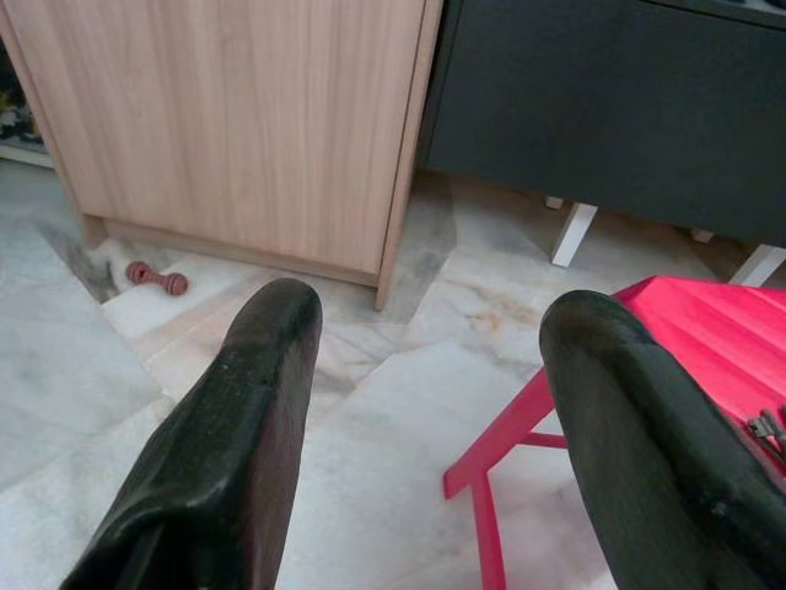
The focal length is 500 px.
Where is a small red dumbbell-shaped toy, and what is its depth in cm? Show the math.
Location: (140, 273)
Endpoints: (126, 268), (187, 288)
Span in the image = √((187 − 126)² + (288 − 268)²) = 64 px
Actual span ≈ 11.4 cm
Depth = focal length × actual span / span in the image = 500 × 11.4 / 64 = 89.1 cm
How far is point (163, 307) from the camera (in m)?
0.854
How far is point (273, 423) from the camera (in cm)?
6.6
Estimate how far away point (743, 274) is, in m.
1.054
